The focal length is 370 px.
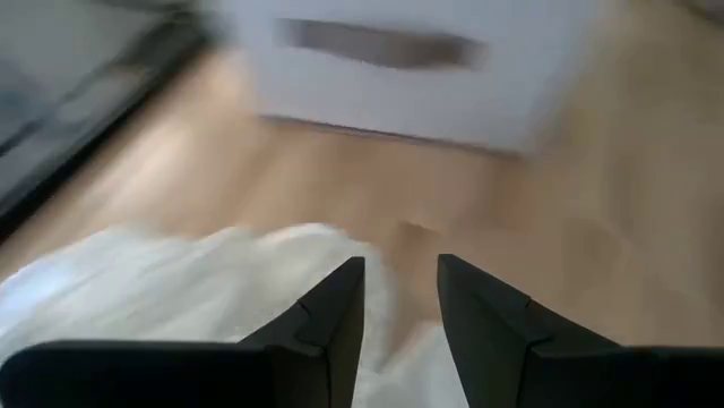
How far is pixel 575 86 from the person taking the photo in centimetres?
39.8

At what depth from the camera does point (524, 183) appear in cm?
33.1

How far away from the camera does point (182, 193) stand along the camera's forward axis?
345mm

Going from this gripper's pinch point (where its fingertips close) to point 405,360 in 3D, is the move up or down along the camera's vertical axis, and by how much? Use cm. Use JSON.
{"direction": "down", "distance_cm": 8.6}

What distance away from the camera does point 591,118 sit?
1.219ft

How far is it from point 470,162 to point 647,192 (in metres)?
0.155

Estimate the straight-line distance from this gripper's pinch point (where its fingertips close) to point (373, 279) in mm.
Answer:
179

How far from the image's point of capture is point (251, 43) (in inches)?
12.77

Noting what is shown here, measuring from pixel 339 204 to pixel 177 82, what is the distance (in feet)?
0.901

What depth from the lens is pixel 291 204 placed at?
33.2 centimetres

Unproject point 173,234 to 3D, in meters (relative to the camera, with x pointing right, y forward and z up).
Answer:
(-0.168, 0.320, -0.023)

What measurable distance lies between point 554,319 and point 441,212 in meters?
0.256

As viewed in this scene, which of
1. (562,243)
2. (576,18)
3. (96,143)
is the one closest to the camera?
(576,18)

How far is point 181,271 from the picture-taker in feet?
0.770

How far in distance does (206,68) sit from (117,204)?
0.671 ft

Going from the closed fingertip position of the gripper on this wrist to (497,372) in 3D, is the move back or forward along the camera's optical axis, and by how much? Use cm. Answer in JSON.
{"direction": "back", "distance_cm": 4.1}

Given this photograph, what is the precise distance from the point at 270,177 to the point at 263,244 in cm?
9.5

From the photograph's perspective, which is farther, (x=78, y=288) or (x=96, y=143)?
(x=96, y=143)

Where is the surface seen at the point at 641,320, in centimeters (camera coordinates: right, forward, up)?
(19.9, 26.0, -8.1)

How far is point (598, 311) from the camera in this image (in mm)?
265

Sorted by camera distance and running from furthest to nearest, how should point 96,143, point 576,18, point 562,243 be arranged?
point 96,143 > point 562,243 > point 576,18

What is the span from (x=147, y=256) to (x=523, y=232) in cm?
28.5

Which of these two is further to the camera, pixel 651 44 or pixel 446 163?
pixel 651 44

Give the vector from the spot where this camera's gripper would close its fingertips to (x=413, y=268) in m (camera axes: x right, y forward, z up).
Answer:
(0.028, 0.182, -0.029)

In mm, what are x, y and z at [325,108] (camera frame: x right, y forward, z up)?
(-39, 360, 97)

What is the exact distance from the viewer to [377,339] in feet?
0.858

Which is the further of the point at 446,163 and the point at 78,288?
the point at 446,163
